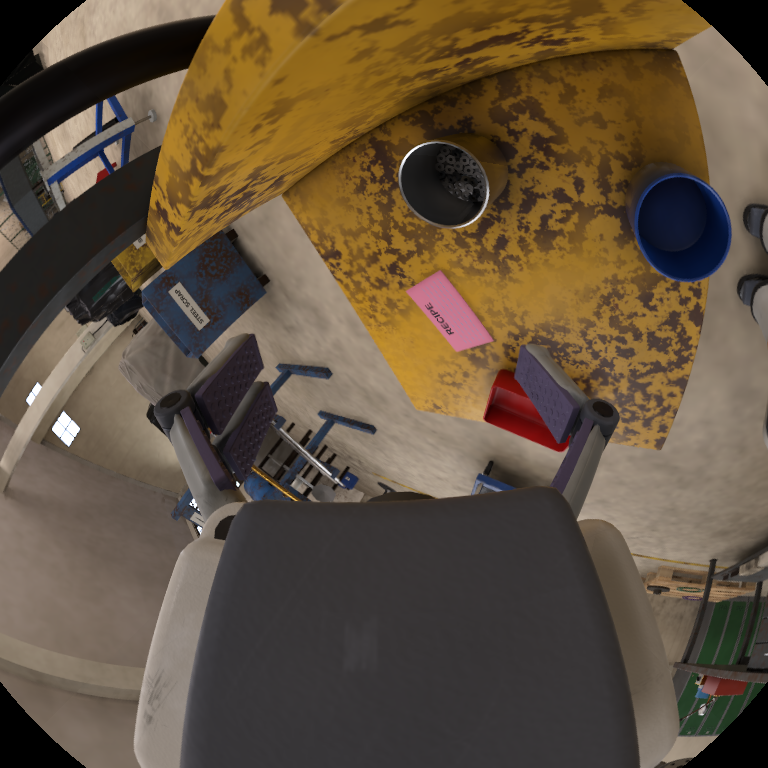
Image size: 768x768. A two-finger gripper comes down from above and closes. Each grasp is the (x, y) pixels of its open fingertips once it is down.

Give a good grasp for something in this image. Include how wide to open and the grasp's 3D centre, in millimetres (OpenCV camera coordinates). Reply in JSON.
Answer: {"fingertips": [[444, 133], [493, 204]], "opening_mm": 90, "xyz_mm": [86, -216, 229]}

